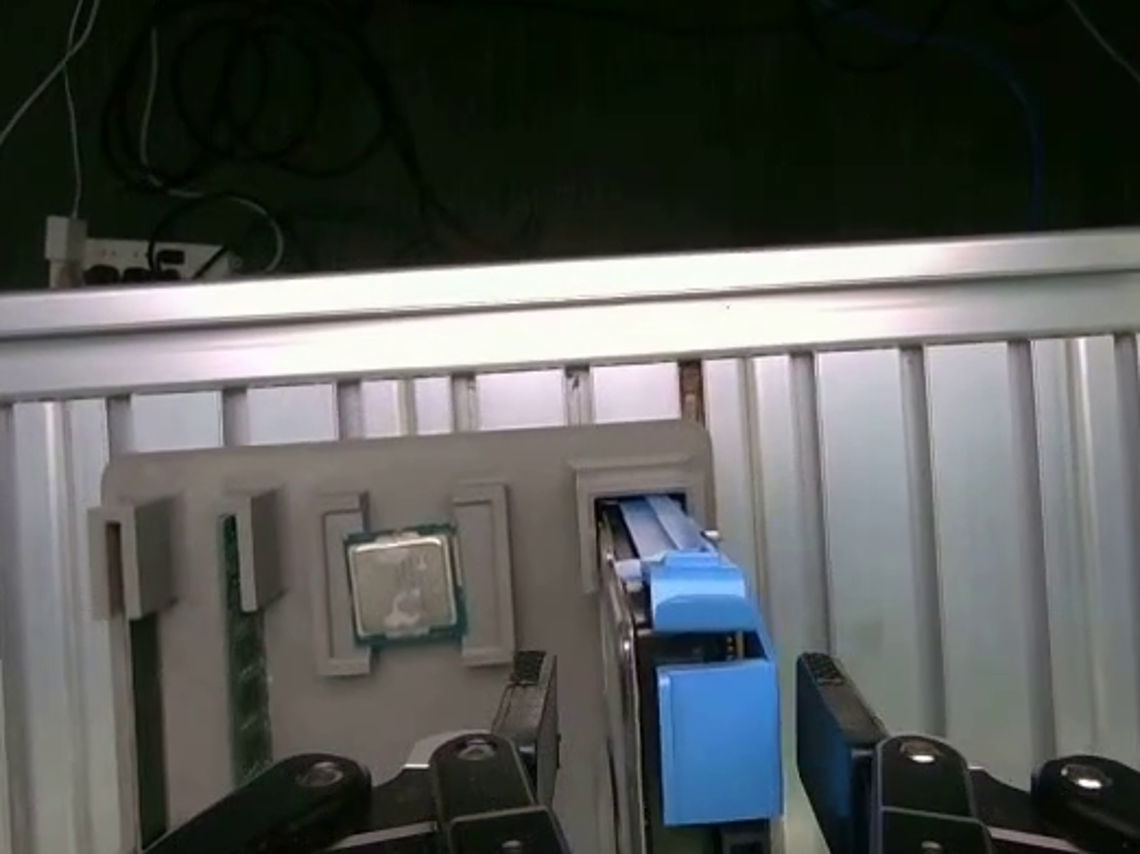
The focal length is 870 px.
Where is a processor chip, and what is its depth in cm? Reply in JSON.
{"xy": [400, 586], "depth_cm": 27.8}
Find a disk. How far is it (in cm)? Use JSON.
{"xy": [695, 691], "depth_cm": 14.4}
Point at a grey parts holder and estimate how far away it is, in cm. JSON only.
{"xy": [188, 496], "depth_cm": 28.7}
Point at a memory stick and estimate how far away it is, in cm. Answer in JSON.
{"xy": [247, 658], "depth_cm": 27.3}
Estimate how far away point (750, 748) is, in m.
0.144
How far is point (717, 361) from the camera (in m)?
0.305
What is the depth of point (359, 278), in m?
0.300
